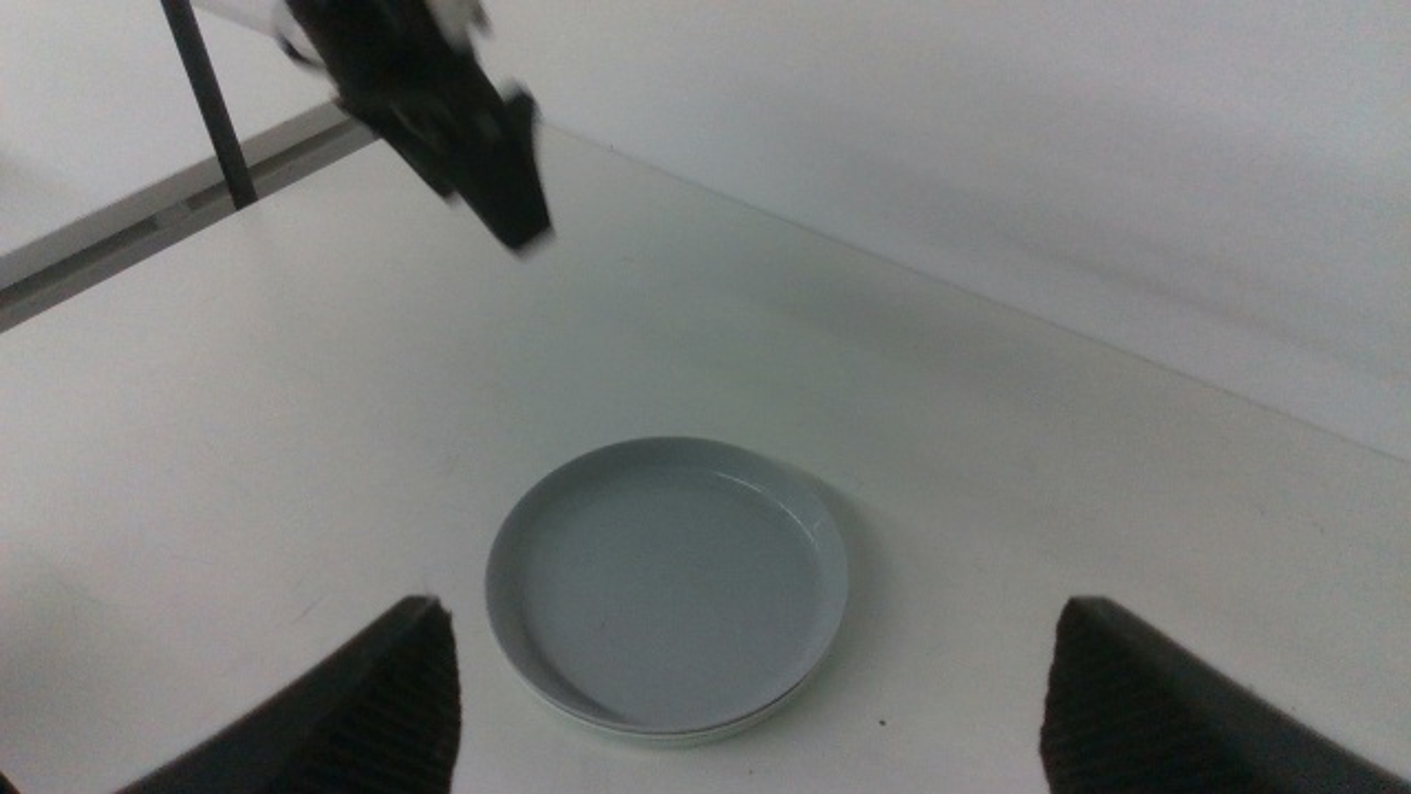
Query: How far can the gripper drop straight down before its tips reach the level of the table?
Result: 32.9 centimetres.
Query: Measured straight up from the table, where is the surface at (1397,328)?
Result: 8.4 centimetres.
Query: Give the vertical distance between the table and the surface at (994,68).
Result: 16.3 centimetres.
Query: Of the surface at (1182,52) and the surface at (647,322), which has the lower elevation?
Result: The surface at (647,322).
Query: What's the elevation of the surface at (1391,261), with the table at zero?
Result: 12.1 centimetres.
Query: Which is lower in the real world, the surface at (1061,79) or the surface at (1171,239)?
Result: The surface at (1171,239).
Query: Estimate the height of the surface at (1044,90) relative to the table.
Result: 15.9 centimetres.
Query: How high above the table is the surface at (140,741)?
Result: 0.0 centimetres.
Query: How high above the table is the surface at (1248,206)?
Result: 12.6 centimetres.
